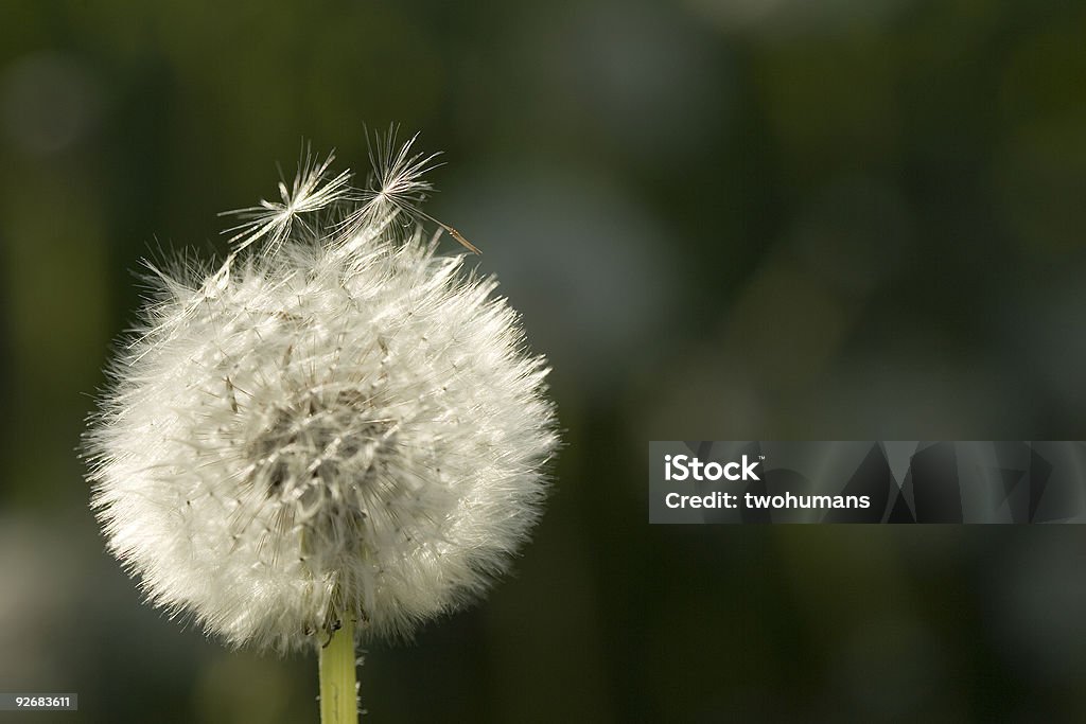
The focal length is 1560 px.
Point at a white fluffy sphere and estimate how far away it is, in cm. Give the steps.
Location: (322, 430)
Edge pixels: (157, 603), (470, 278)
Size in pixels = √((470 - 157)² + (603 - 278)²) = 451 px
True size ≈ 4.1 cm
Depth = focal length × true size / size in pixels = 1560 × 4.1 / 451 = 14.2 cm
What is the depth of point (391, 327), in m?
0.143
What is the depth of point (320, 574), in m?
0.137
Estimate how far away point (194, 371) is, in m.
0.142
